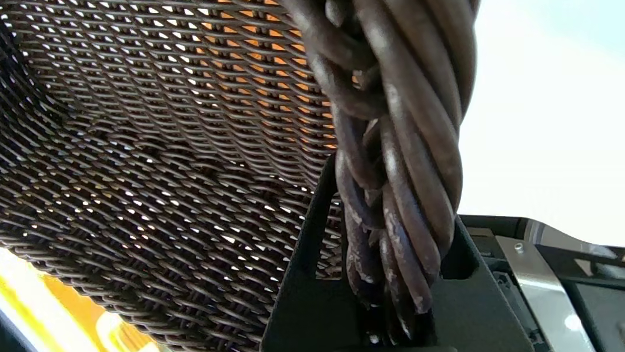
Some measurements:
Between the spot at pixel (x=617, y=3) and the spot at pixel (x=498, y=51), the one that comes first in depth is the spot at pixel (x=617, y=3).
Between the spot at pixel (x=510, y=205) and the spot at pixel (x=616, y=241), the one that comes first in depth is the spot at pixel (x=616, y=241).
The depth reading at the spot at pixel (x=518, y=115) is 32 centimetres.
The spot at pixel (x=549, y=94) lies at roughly 29 centimetres from the camera.
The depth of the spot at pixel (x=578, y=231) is 33 centimetres.
